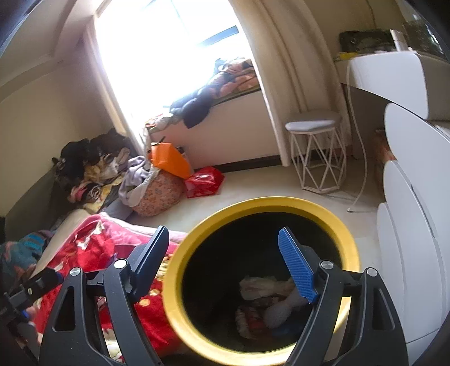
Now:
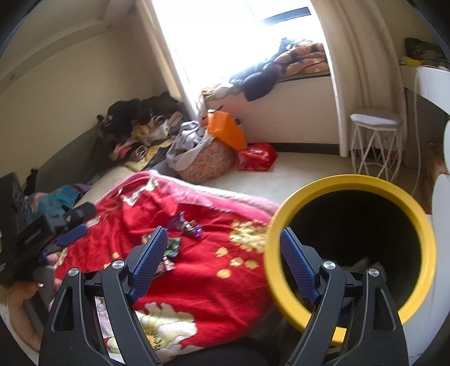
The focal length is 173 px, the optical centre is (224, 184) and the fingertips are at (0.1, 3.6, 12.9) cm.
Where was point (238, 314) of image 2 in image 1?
[160, 334]
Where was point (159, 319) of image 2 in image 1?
[108, 340]
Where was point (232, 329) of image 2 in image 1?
[158, 347]
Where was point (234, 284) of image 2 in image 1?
[153, 311]
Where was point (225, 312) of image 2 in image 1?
[149, 333]
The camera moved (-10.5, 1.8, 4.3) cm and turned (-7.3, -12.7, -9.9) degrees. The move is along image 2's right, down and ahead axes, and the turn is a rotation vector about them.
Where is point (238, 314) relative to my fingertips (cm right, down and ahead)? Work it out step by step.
Same point in image 1: (160, 334)
Lens distortion: too large to triangulate
Depth ≈ 17.2 cm
Right of the camera ≈ 1.8 cm
Down from the camera ≈ 16.2 cm
Offset = (right, down, depth) − fingertips = (1.8, 16.2, 17.2) − (0.1, 3.6, 12.9) = (1.7, 12.6, 4.3) cm
Between the fingers? no
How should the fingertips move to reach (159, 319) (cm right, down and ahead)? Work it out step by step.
Same point in image 1: (108, 340)
Lens distortion: too large to triangulate
Depth ≈ 17.2 cm
Right of the camera ≈ -8.9 cm
Down from the camera ≈ 18.6 cm
Offset = (right, down, depth) − fingertips = (-8.9, 18.6, 17.2) − (0.1, 3.6, 12.9) = (-9.0, 15.0, 4.3) cm
Between the fingers? no
